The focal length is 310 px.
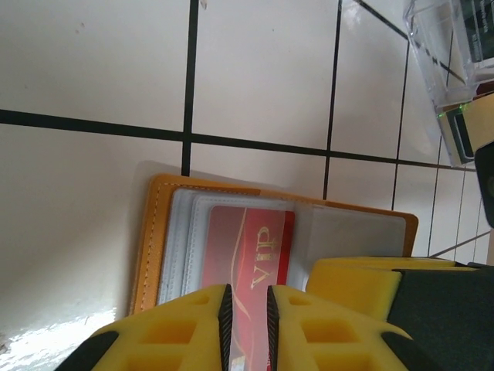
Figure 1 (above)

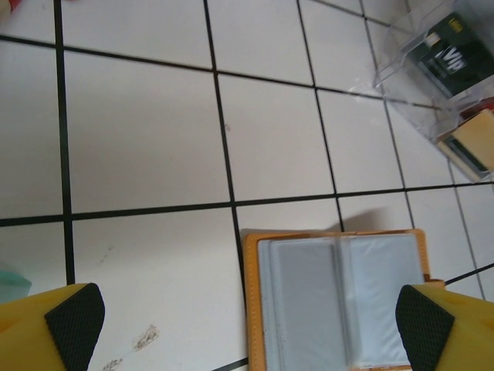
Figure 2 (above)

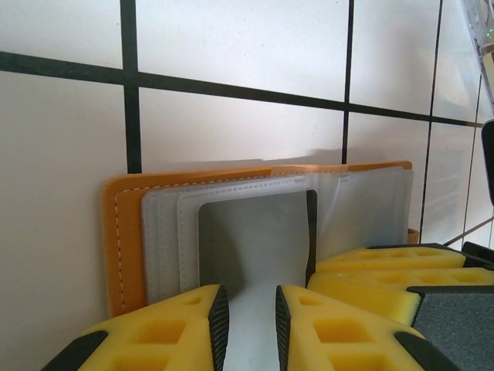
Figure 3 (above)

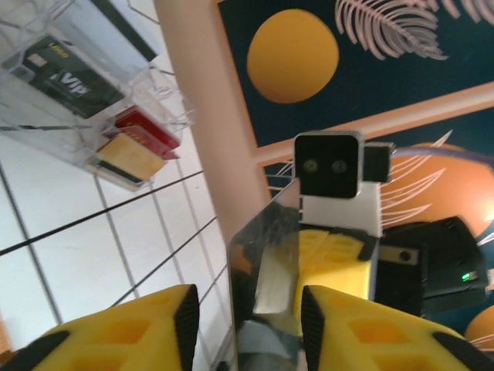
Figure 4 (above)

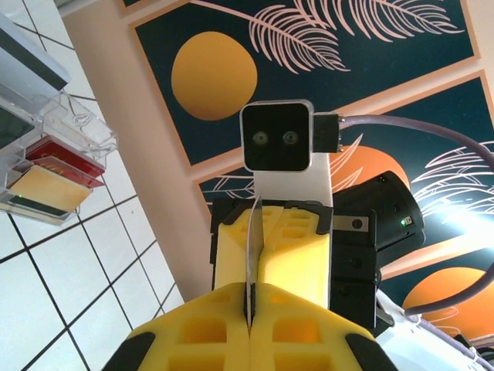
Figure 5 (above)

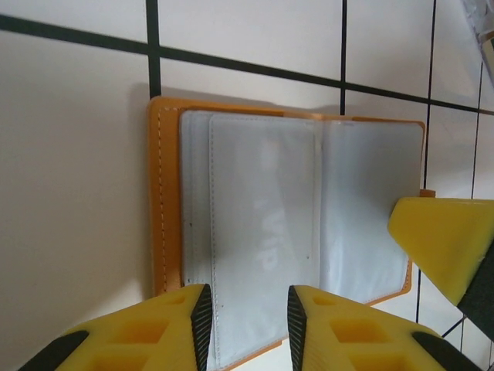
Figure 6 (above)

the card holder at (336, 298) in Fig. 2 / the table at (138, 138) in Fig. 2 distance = 17.7 cm
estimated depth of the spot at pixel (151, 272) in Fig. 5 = 56.3 cm
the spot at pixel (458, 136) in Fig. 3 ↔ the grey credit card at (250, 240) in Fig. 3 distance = 22.4 cm
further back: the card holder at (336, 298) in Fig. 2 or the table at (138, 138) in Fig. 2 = the card holder
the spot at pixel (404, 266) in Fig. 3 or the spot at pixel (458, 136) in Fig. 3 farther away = the spot at pixel (458, 136) in Fig. 3
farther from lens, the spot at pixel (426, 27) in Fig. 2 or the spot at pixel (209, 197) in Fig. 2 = the spot at pixel (426, 27) in Fig. 2
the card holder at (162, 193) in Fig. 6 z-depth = 9.7 cm
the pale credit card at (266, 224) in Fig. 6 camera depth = 11.8 cm
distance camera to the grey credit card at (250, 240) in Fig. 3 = 10.3 cm
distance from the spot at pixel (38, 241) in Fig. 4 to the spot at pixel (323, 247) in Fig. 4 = 25.2 cm
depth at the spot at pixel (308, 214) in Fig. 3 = 12.1 cm
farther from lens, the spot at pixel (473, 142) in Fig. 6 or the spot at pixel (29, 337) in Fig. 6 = the spot at pixel (473, 142) in Fig. 6
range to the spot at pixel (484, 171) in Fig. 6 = 29.7 cm
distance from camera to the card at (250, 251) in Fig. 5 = 10.0 cm
